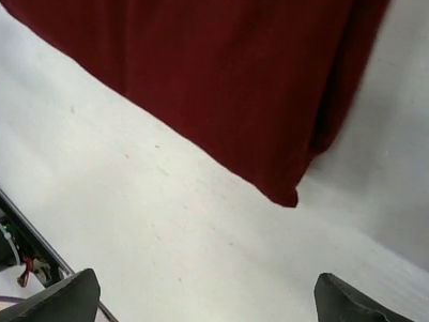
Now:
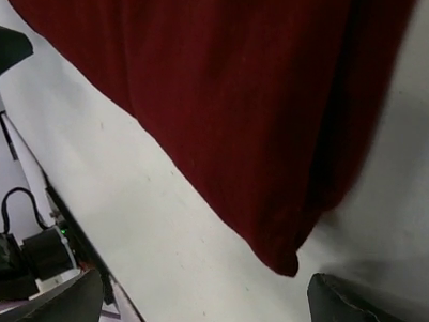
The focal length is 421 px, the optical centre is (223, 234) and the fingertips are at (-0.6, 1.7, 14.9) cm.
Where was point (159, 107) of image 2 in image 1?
[166, 79]
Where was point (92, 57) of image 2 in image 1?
[84, 39]
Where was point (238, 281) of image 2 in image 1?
[222, 240]
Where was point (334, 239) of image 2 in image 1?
[320, 184]
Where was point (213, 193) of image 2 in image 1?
[223, 147]
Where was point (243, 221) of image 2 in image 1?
[254, 167]
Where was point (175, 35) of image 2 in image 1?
[188, 18]
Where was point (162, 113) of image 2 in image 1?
[167, 86]
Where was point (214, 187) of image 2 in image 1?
[225, 142]
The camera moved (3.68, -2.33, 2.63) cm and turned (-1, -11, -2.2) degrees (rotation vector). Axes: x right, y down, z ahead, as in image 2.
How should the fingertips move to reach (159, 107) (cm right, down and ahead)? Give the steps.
In image 1: (166, 79)
Lens distortion: small
Corrected for the turn = (166, 79) rotated by (1, 11, 2.2) degrees = (253, 71)
Parallax in x = 253 - 159 = 94 px
Pixels from centre = 253 - 223 = 30 px
Depth = (focal length · move right - pixels from centre · move ahead) / parallax = (421 · 3.68 - 30 · 2.63) / 94 = (1549.28 - 78.9) / 94 = 1470.38 / 94 = 15.6 cm
Right of the camera = (x - centre x) · depth / focal length = (159 - 223) · 15.6 / 421 = -2.4 cm
Down from the camera = (y - centre y) · depth / focal length = (107 - 234) · 15.6 / 421 = -4.7 cm
Offset = (right, down, depth) - fingertips = (-2.4, -4.7, 15.6) - (-0.6, 1.7, 14.9) = (-1.8, -6.4, 0.7) cm
Would the fingertips close on that exact spot? no
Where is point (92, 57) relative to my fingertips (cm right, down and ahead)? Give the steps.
In image 1: (84, 39)
Lens distortion: small
Corrected for the turn = (84, 39) rotated by (1, 11, 2.2) degrees = (176, 35)
Parallax in x = 176 - 92 = 84 px
Pixels from centre = 176 - 223 = -47 px
Depth = (focal length · move right - pixels from centre · move ahead) / parallax = (421 · 3.68 - (-47) · 2.63) / 84 = (1549.28 - (-123.61)) / 84 = 1672.89 / 84 = 19.9 cm
Right of the camera ≈ -6.3 cm
Down from the camera ≈ -8.5 cm
Offset = (right, down, depth) - fingertips = (-6.3, -8.5, 19.9) - (-0.6, 1.7, 14.9) = (-5.7, -10.2, 5.0) cm
Would the fingertips close on that exact spot? no
